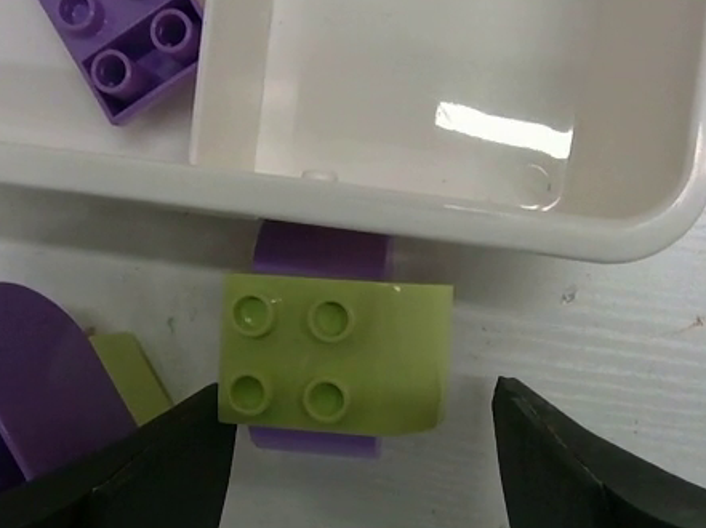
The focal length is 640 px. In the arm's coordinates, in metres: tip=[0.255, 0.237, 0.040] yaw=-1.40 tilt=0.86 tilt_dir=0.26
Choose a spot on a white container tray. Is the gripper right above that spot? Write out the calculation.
White container tray: at (508, 85)
Going straight down, the gripper lands at: (363, 394)
Offset right in the image ≈ 0.035 m
Offset up in the image ≈ 0.074 m
Image right, in the arm's axes = (cos(yaw), sin(yaw)) = (cos(-1.40), sin(-1.40)) = (0.170, -0.985)
Image up, in the arm's axes = (-sin(yaw), cos(yaw)) = (0.985, 0.170)
Move = offset right * image right + offset up * image up = 0.035 * (0.170, -0.985) + 0.074 * (0.985, 0.170) = (0.079, -0.022) m
New position = tip + move = (0.255, 0.237) + (0.079, -0.022) = (0.334, 0.215) m
Distance to move = sqrt(0.079^2 + (-0.022)^2) = 0.082 m
Lined up (within 0.02 m)? 0.082 >= 0.02, so no
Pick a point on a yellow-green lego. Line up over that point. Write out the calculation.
Yellow-green lego: at (324, 356)
Going straight down, the gripper lands at: (363, 394)
Offset right in the image ≈ -0.004 m
Offset up in the image ≈ 0.011 m
Image right, in the arm's axes = (cos(yaw), sin(yaw)) = (cos(-1.40), sin(-1.40)) = (0.170, -0.985)
Image up, in the arm's axes = (-sin(yaw), cos(yaw)) = (0.985, 0.170)
Move = offset right * image right + offset up * image up = -0.004 * (0.170, -0.985) + 0.011 * (0.985, 0.170) = (0.010, 0.006) m
New position = tip + move = (0.255, 0.237) + (0.010, 0.006) = (0.265, 0.243) m
Distance to move = sqrt(0.010^2 + 0.006^2) = 0.012 m
Lined up to begin with (within 0.02 m)? 0.012 < 0.02, so yes
